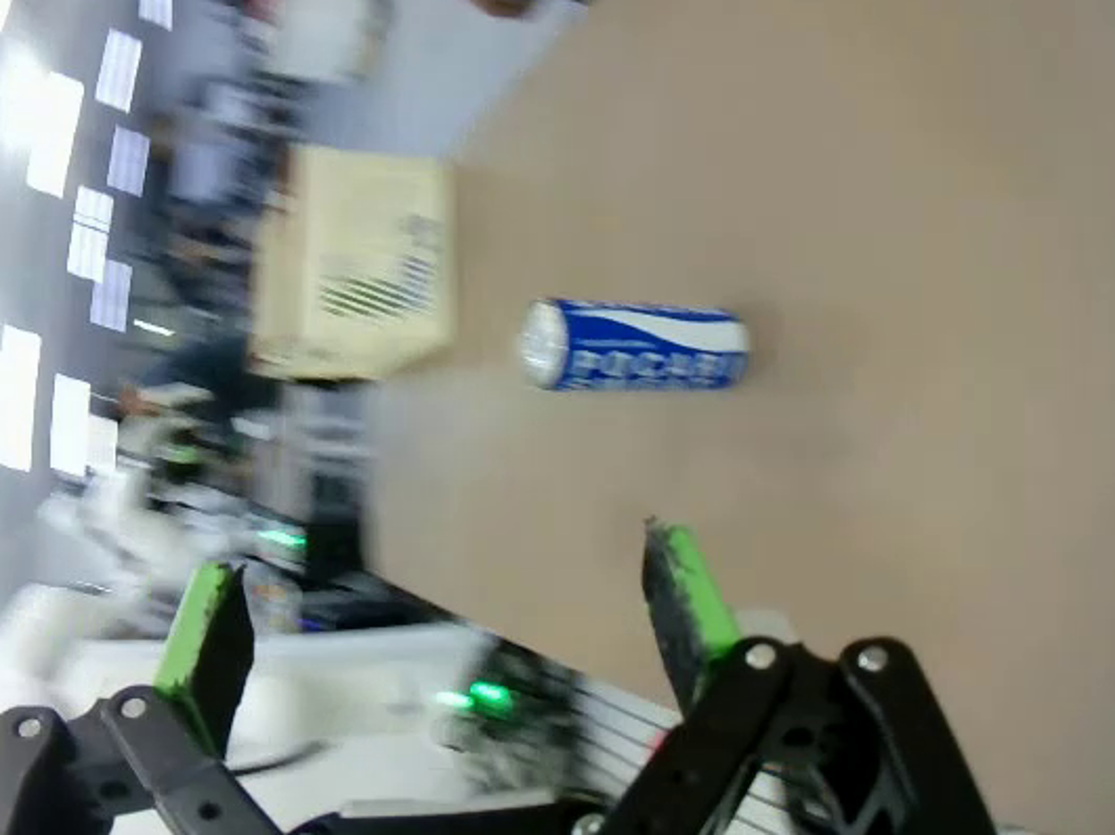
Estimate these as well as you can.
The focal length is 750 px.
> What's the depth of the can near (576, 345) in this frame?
About 40.7 cm.
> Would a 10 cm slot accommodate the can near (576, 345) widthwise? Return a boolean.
True
